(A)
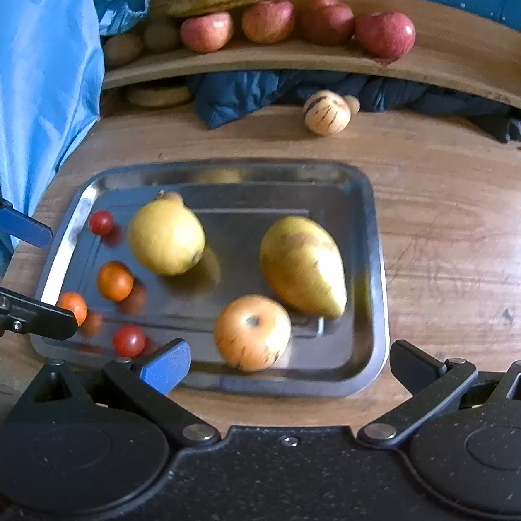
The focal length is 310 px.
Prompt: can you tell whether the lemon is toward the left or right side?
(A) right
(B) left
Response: (B)

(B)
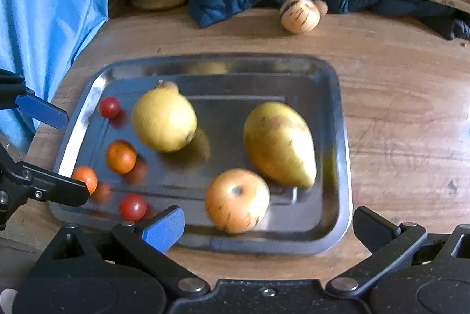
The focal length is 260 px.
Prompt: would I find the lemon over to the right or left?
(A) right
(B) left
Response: (B)

